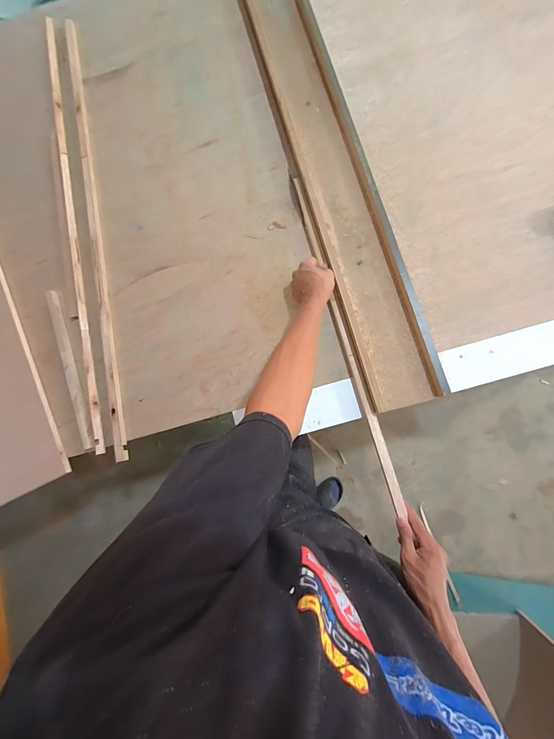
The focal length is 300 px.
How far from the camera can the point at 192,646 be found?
138mm

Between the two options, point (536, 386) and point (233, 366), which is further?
point (536, 386)

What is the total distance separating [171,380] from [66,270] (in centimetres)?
35.0

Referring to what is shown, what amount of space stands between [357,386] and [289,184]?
0.479 metres

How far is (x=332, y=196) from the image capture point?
0.644 m

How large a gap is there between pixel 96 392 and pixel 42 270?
0.312 meters

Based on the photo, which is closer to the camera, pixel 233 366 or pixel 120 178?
pixel 233 366

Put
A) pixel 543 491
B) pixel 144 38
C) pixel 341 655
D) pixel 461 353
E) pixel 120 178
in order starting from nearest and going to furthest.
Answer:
pixel 341 655 < pixel 461 353 < pixel 120 178 < pixel 144 38 < pixel 543 491

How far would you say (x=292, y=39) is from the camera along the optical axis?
691mm

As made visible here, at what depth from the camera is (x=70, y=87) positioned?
720mm

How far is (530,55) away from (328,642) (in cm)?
109.5

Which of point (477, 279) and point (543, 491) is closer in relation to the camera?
point (477, 279)

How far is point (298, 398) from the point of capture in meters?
0.380

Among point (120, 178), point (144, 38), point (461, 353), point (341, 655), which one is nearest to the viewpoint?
point (341, 655)

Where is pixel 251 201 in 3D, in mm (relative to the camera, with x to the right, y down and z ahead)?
(-57, -383, 676)

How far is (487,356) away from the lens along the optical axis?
23.30 inches

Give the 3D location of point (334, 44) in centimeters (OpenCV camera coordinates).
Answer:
(13.8, -77.3, 70.4)

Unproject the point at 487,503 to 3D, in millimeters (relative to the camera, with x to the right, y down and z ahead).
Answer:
(913, 582, 1280)

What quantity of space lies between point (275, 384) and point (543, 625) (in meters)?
1.634

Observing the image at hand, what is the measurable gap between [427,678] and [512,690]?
1.490 meters

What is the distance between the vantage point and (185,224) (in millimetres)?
677

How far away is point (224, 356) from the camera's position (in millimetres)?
642

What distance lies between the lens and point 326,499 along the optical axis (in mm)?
1297
